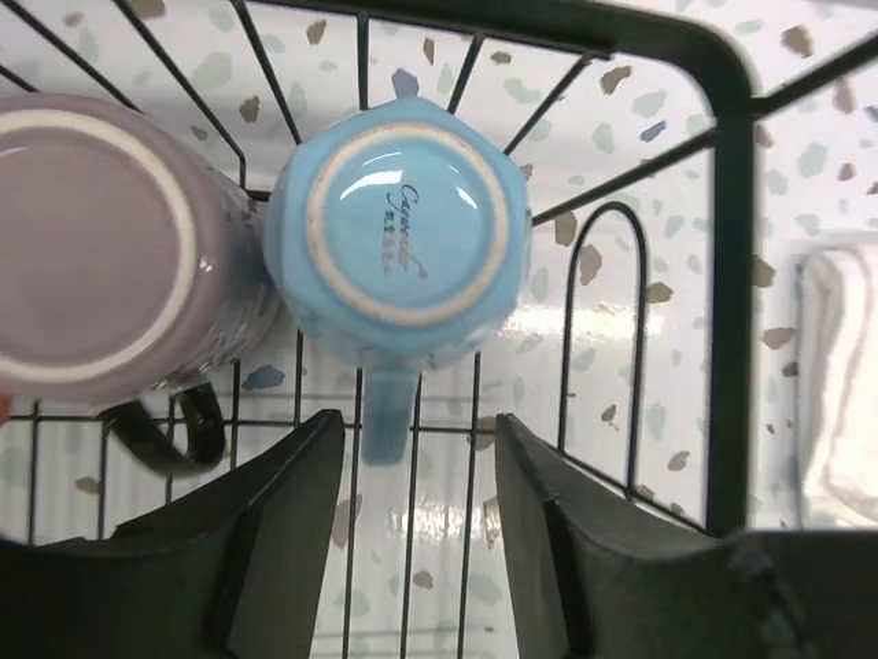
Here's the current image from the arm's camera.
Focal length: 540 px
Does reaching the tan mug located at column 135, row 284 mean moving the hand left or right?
The answer is left.
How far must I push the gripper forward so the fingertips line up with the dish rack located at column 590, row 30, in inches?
1.7 inches from the fingertips.
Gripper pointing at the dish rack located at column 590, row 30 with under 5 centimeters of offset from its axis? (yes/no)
no
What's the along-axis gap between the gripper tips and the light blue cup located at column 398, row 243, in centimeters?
The light blue cup located at column 398, row 243 is 1.9 centimeters ahead.
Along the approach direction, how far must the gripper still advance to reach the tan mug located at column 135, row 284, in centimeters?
Roughly 2.2 centimeters ahead of the tips.
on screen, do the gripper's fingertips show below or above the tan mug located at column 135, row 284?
In the camera image, the gripper's fingertips are below the tan mug located at column 135, row 284.
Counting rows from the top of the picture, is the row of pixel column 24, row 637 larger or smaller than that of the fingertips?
The row number is larger for pixel column 24, row 637.
